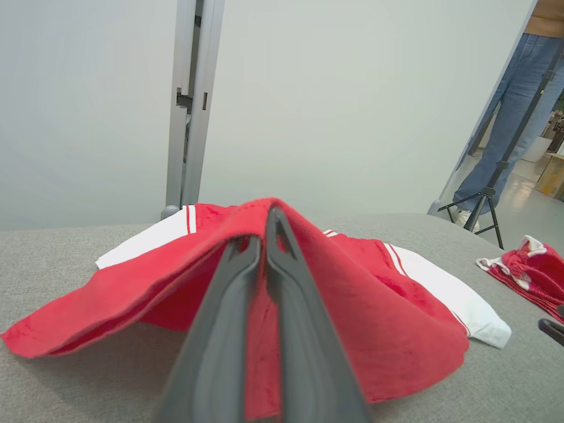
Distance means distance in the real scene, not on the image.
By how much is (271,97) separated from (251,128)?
0.080 metres

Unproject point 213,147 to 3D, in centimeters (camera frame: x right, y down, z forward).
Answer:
(-15.0, -14.3, 62.3)

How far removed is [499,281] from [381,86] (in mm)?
538

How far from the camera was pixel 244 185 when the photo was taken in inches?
27.86

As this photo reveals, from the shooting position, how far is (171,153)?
0.585m

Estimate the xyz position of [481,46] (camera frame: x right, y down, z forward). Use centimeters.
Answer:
(58.6, -48.4, 85.0)

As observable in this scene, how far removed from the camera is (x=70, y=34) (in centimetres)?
40.0

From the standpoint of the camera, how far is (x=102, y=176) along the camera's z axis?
53.1 centimetres

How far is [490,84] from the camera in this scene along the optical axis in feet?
3.091

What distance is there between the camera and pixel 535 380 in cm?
27.9

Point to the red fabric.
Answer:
[376, 305]

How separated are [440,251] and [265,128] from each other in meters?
0.427

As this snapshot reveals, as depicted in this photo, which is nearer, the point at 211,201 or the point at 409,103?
the point at 211,201

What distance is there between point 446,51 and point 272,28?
0.538m

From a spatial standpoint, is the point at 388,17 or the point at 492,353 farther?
the point at 388,17

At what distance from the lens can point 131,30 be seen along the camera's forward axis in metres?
0.441

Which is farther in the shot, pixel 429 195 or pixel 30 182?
pixel 429 195

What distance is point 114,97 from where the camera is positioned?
477mm
